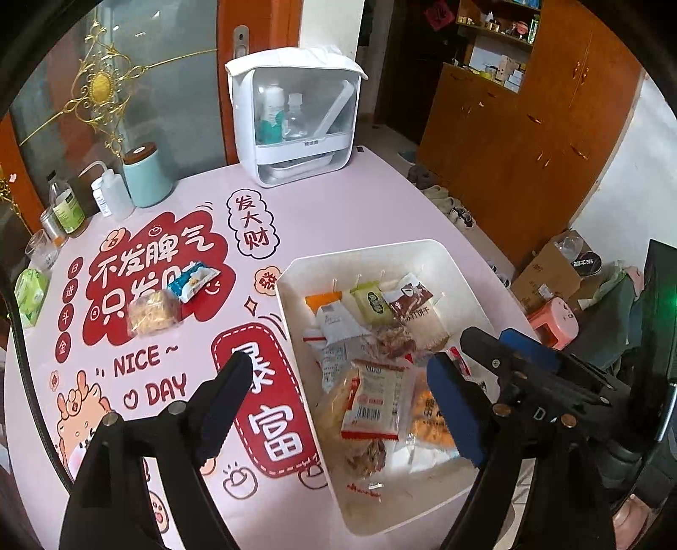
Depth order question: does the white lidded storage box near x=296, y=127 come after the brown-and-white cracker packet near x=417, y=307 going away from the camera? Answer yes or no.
yes
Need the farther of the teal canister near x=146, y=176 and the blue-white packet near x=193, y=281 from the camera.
the teal canister
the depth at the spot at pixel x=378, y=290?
approximately 37.9 centimeters
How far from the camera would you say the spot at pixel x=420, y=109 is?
approximately 217.2 centimeters
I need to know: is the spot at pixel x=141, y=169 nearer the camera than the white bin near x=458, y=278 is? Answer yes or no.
no
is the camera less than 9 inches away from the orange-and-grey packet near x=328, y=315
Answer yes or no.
no
